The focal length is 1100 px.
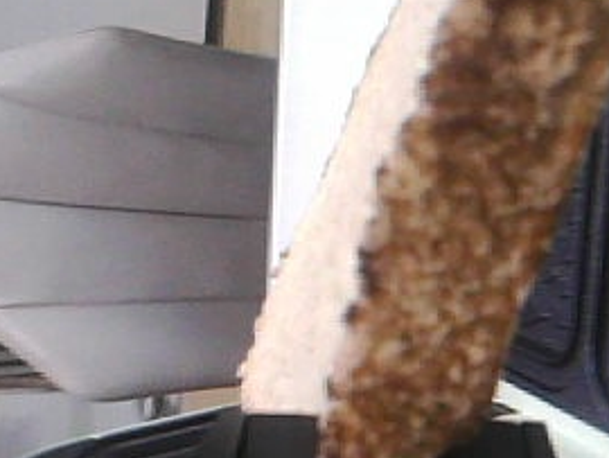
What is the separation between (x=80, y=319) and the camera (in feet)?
4.89

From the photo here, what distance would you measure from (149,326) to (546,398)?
113.4cm

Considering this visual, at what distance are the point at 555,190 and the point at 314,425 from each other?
0.03 metres

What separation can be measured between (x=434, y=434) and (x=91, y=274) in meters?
1.45

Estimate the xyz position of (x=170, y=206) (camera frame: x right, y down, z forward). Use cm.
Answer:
(-18.5, -3.1, 154.7)

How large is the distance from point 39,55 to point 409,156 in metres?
1.38

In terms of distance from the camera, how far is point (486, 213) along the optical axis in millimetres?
96

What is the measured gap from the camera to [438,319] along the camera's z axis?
3.90 inches

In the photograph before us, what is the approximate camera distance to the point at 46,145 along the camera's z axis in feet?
4.85

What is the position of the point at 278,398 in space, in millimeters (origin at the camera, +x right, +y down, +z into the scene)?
(-3, 20, 133)

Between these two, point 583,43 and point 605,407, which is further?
point 605,407

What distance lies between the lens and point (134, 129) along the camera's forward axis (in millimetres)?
1477

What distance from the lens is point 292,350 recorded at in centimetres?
13.0

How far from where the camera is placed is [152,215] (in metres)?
1.55

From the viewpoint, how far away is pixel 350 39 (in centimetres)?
70.8

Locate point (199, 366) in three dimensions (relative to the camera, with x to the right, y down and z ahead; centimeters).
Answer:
(-13.8, 18.3, 147.8)

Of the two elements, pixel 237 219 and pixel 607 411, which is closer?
pixel 607 411

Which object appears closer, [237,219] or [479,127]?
[479,127]

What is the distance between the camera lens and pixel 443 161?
0.311ft

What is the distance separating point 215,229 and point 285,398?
1446 mm

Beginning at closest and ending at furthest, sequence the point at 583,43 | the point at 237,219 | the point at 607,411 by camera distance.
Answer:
the point at 583,43
the point at 607,411
the point at 237,219

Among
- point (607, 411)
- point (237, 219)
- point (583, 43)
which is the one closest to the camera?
point (583, 43)

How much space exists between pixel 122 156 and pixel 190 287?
0.20m
